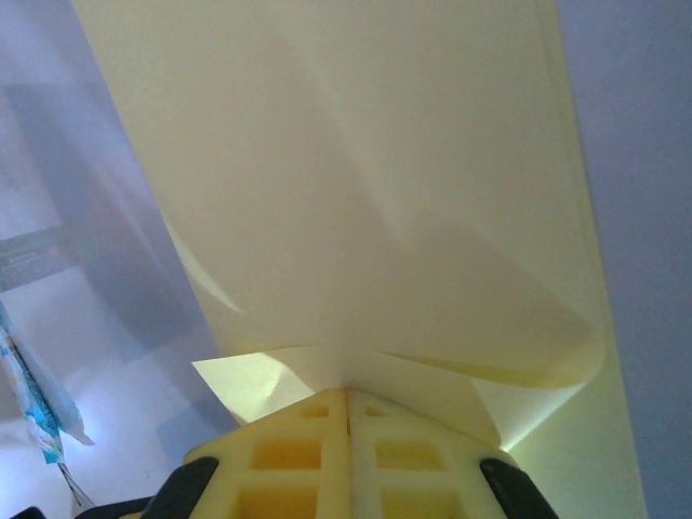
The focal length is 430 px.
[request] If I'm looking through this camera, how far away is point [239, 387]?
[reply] Point [239, 387] sits about 0.116 metres away.
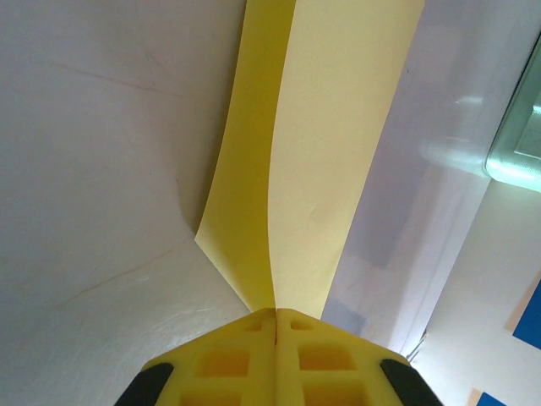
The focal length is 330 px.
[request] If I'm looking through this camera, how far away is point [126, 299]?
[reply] Point [126, 299] sits about 0.086 metres away.
